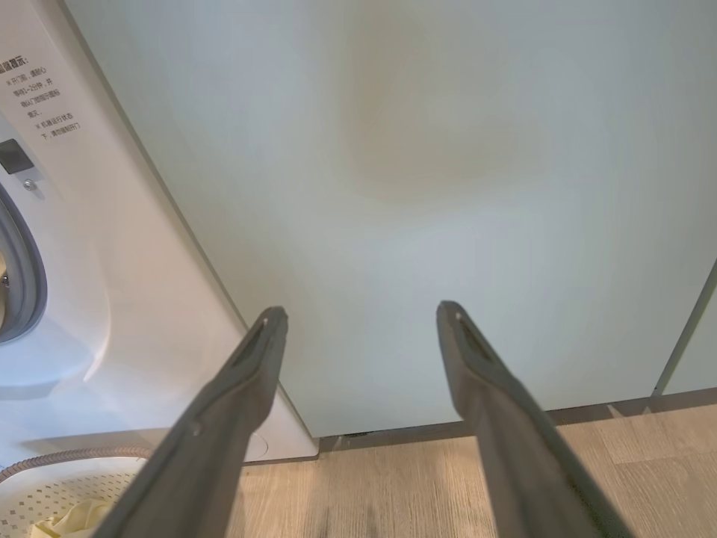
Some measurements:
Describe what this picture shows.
Two gripper fingers reach toward smooth pale green panels above a wood-look floor, with part of a white front-loading washing machine and a basket on the left.
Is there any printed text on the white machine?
Yes, near its top.
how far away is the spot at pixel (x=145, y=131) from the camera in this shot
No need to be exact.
23cm
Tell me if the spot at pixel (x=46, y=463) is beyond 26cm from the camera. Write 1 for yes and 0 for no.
1
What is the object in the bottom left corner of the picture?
A white basket with small holes
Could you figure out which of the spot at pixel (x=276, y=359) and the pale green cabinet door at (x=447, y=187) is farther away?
The pale green cabinet door at (x=447, y=187)
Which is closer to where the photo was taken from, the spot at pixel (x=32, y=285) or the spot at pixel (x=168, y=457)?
The spot at pixel (x=168, y=457)
